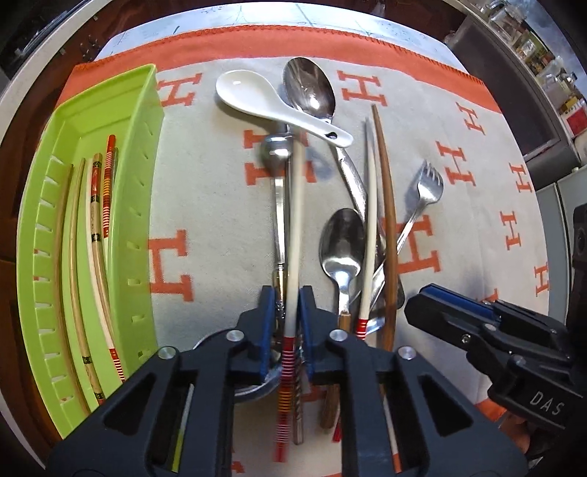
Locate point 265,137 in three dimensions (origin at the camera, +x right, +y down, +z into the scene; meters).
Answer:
(-0.014, -0.061, 0.139)

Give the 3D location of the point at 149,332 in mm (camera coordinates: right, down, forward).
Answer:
(-80, 58, 106)

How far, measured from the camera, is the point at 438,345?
12.3 centimetres

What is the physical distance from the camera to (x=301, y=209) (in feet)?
0.409

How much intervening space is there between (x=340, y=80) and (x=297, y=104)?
0.202ft

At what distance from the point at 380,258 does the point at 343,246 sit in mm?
27

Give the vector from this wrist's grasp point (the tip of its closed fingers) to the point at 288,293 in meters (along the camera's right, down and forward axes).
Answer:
(0.001, -0.004, -0.018)

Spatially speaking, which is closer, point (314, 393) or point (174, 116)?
point (314, 393)

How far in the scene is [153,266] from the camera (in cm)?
12.0

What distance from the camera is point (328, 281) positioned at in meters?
0.127

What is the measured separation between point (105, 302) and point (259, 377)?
118 millimetres

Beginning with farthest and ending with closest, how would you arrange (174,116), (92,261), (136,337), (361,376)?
(174,116) > (92,261) > (136,337) > (361,376)

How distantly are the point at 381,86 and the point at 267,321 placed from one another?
21.4 cm

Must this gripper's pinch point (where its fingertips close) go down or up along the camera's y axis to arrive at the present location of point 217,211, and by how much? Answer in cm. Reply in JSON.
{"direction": "up", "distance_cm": 4.7}

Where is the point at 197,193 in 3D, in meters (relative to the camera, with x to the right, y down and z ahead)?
(-0.055, -0.024, 0.131)

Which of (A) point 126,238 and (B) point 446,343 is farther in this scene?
(B) point 446,343

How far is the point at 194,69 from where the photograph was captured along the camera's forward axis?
0.508ft

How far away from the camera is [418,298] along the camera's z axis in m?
0.098

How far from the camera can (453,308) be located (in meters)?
0.084

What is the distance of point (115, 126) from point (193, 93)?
0.243 feet

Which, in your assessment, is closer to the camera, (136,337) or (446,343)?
(136,337)

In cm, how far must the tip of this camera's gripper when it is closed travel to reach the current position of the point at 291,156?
8.1

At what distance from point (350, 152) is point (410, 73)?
0.173 m

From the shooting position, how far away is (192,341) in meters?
0.112

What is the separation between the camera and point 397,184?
0.144 metres

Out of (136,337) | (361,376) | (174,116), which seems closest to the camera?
(361,376)

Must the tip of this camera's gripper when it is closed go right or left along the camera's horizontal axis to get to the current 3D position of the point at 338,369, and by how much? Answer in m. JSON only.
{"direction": "right", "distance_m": 0.018}
